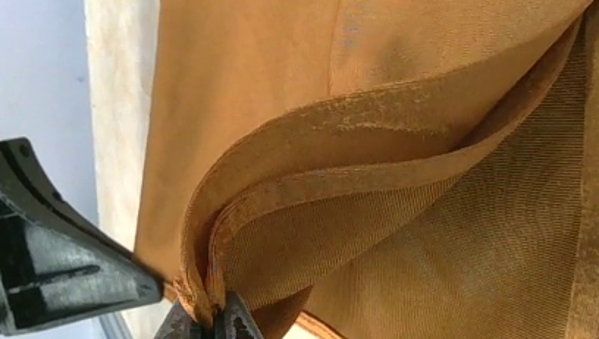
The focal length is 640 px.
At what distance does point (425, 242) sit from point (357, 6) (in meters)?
0.076

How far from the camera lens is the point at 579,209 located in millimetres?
142

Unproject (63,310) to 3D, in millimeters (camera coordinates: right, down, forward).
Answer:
(-125, 74, 319)

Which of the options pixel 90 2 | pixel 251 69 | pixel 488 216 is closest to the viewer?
pixel 488 216

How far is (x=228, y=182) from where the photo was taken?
0.142 m

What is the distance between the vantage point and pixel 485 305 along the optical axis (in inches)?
6.62

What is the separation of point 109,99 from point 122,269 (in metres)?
0.269

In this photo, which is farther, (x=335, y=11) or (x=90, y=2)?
(x=90, y=2)

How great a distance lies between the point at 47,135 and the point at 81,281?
389 millimetres

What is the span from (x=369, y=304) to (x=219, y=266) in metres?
0.092

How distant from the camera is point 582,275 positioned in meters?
0.142

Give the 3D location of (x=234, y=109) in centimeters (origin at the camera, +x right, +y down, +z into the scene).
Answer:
(-3.0, -2.7, 28.6)

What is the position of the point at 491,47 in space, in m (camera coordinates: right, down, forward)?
(0.045, -0.028, 0.158)

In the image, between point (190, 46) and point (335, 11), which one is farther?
point (190, 46)

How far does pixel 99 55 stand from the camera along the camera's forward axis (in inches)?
22.11

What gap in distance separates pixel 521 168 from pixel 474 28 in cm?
3.6

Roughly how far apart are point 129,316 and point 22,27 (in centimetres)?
30.2

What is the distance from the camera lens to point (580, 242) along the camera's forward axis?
141mm

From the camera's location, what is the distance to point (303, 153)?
0.144 metres

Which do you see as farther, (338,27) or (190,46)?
(190,46)

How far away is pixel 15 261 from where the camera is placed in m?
0.314

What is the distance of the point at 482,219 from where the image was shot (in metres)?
0.167

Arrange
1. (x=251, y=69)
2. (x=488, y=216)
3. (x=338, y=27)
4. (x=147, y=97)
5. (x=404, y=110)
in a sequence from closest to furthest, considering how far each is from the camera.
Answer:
1. (x=404, y=110)
2. (x=488, y=216)
3. (x=338, y=27)
4. (x=251, y=69)
5. (x=147, y=97)
